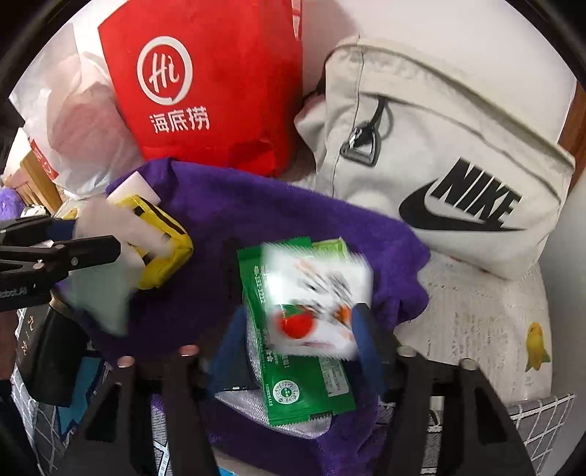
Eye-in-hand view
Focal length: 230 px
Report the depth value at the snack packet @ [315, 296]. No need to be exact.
roughly 5 inches
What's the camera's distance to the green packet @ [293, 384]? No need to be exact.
roughly 5 inches
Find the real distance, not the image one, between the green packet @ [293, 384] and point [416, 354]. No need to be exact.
roughly 3 inches
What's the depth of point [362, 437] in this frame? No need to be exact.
roughly 4 inches
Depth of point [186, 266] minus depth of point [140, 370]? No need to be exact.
roughly 5 inches
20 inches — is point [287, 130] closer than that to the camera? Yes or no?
yes
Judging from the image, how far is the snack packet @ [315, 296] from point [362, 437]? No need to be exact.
roughly 4 inches
